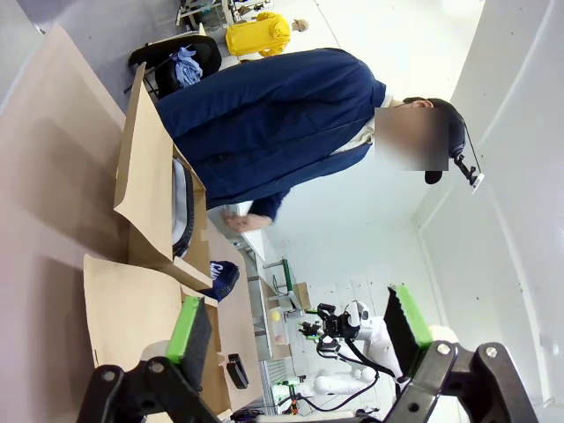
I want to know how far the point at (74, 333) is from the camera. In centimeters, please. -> 31.4 centimeters from the camera.
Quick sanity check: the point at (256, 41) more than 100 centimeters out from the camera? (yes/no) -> yes
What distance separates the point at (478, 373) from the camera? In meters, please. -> Approximately 0.080 meters.
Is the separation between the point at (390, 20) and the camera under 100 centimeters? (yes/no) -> no
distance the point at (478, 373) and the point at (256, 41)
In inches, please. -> roughly 125.0 inches
